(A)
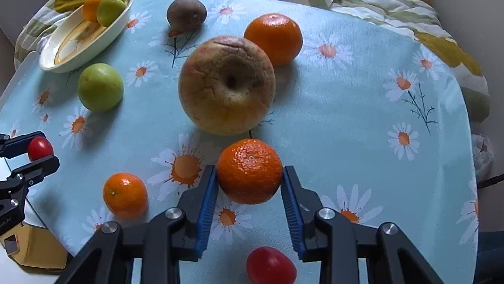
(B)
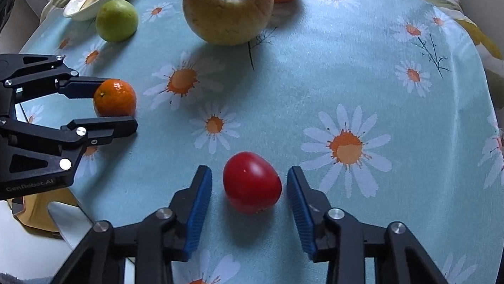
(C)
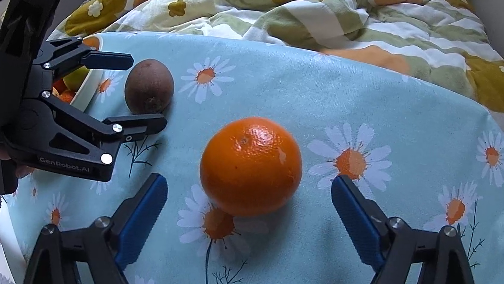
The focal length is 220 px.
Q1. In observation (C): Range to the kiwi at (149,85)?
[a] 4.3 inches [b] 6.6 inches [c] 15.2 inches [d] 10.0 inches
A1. b

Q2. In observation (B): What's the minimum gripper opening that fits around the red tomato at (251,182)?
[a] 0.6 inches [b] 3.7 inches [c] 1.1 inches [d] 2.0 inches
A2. c

